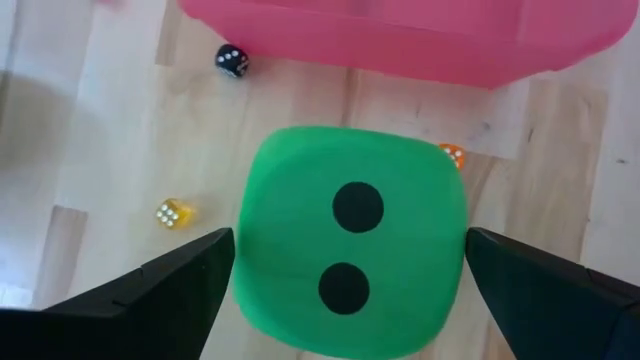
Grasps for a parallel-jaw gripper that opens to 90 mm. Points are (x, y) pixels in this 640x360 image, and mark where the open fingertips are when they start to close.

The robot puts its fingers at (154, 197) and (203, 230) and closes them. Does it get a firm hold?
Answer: Yes

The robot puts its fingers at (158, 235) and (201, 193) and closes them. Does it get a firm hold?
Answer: Yes

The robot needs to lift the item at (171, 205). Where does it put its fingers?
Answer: [[156, 192], [201, 234]]

